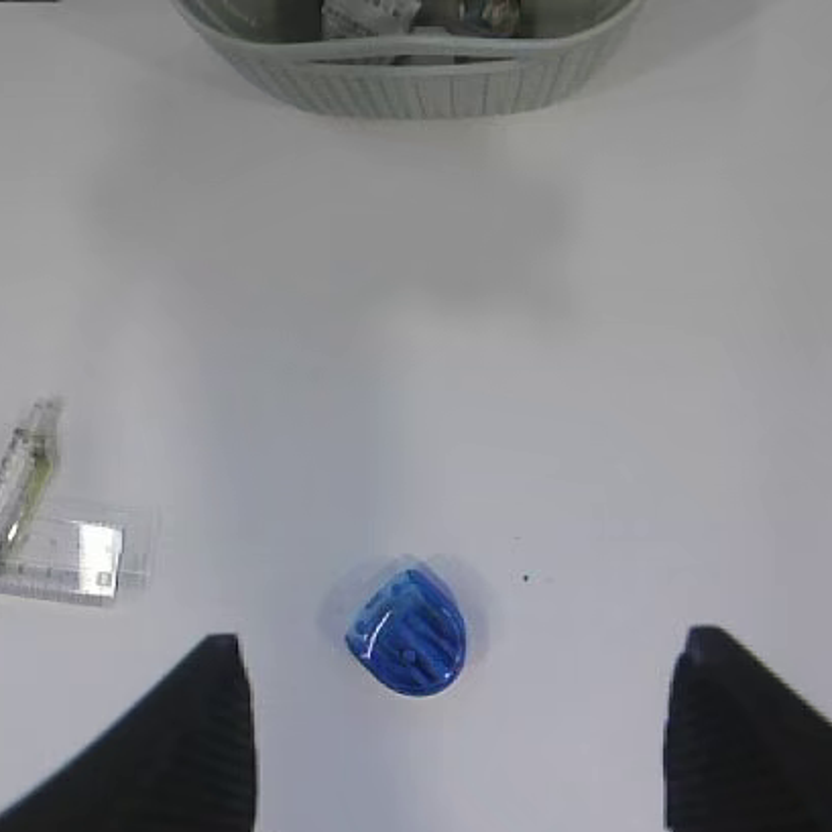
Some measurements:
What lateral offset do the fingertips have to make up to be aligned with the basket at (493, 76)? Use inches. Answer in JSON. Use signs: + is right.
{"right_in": 0.6}
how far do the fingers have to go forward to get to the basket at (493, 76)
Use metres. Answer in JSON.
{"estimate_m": 0.216}
